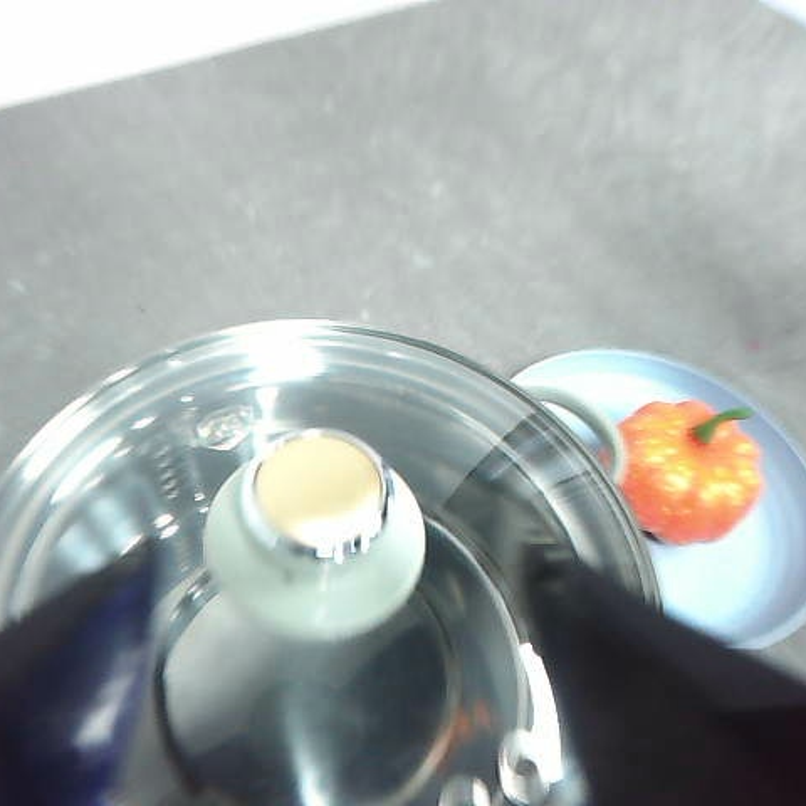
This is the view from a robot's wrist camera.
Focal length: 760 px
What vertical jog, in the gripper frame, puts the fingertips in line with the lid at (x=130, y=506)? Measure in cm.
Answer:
Move the gripper 8.1 centimetres down.
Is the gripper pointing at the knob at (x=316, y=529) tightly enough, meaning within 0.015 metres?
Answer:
No.
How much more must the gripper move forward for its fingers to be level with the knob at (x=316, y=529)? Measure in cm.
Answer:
7.1 centimetres along the approach axis.
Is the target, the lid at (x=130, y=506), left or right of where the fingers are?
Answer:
Hmm, left.
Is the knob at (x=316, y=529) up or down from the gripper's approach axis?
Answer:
Move the gripper down.
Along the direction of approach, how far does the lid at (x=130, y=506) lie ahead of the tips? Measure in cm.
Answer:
17.1 centimetres in the pointing direction.
